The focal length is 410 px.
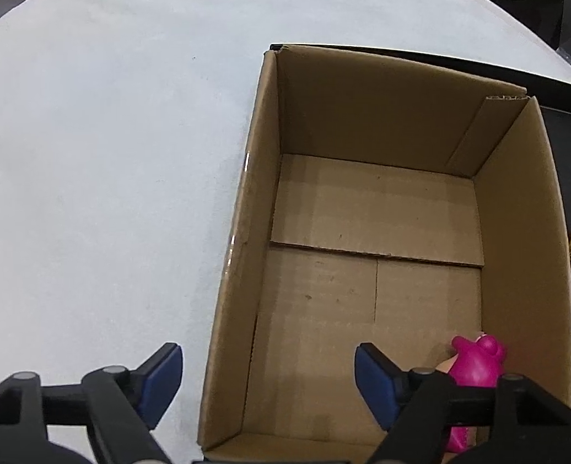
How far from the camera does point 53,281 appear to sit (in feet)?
0.834

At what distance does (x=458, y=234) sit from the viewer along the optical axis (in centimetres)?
24.5

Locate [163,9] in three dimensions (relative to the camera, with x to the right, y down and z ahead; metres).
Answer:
(-0.129, -0.243, 0.384)

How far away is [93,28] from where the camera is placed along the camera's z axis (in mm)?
383

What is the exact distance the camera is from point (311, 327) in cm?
22.8

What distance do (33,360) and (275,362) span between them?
0.545 ft

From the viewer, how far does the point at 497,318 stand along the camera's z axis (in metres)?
0.206

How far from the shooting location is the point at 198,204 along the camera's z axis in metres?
0.274

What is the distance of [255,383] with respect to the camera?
21.4cm

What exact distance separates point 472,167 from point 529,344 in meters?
0.129

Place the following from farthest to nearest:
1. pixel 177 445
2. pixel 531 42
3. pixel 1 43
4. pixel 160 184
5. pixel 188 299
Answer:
pixel 1 43 > pixel 531 42 > pixel 160 184 > pixel 188 299 > pixel 177 445

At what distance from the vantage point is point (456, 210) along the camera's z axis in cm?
25.3

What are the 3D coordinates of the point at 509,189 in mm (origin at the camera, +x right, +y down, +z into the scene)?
(129, -25, 210)

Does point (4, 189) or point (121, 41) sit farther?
point (121, 41)

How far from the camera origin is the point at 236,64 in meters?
0.334

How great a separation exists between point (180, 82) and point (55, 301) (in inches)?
8.08

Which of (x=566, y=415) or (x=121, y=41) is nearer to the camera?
(x=566, y=415)

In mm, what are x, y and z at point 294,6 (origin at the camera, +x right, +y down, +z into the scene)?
(11, -228, 369)

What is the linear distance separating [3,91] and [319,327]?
0.413m

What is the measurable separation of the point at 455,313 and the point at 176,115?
251mm

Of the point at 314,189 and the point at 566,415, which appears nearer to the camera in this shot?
the point at 566,415

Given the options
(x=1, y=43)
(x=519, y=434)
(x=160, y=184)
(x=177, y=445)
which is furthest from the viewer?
(x=1, y=43)

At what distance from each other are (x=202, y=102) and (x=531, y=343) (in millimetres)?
286
